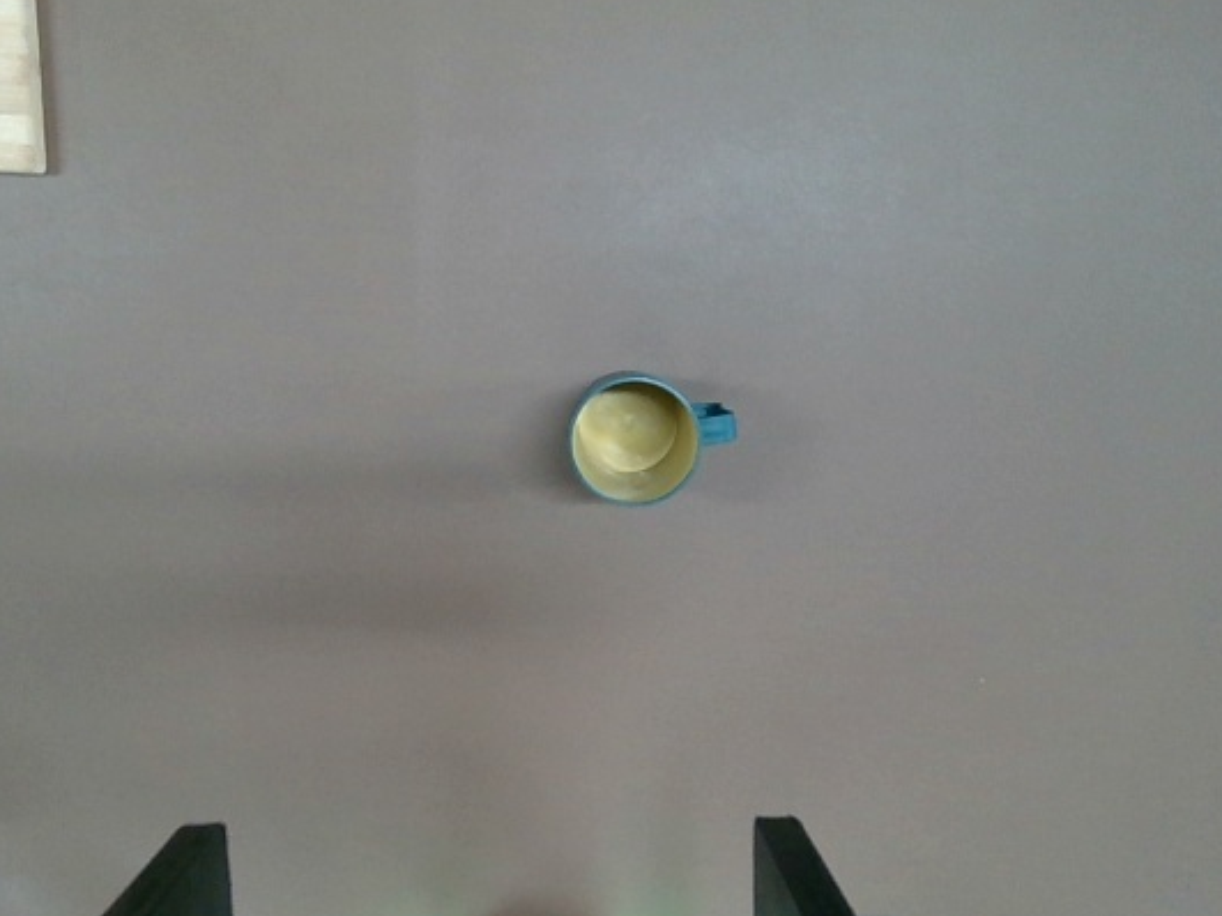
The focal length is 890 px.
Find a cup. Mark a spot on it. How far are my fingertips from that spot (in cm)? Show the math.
Where the fingertips would meet: at (492, 836), depth ≈ 16.4 cm
Cup: at (640, 433), depth ≈ 64.1 cm
Forward = object depth - fingertip depth = 64.1 - 16.4 = 47.7 cm
Right of the fingertips ≈ 7.5 cm
Down from the fingertips ≈ -11.6 cm
Distance = sqrt(forward^2 + right^2 + down^2) = sqrt(47.7^2 + 7.5^2 + (-11.6)^2) = 49.7 cm
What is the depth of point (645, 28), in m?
0.58
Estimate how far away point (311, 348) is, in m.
0.64
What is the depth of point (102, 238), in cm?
63.1
